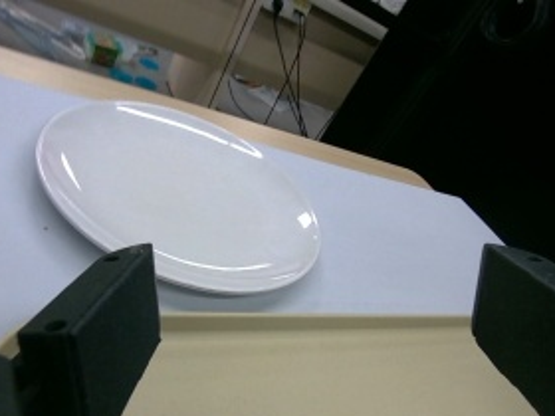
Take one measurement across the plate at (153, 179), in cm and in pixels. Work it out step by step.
True size ≈ 19.8 cm
Opposite edges: (42, 129), (312, 264)
Size in pixels = sqrt((312 - 42)^2 + (264 - 129)^2) = 302 px
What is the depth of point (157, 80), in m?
1.816
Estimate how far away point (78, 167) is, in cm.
28.3
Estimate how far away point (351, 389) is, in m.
0.262
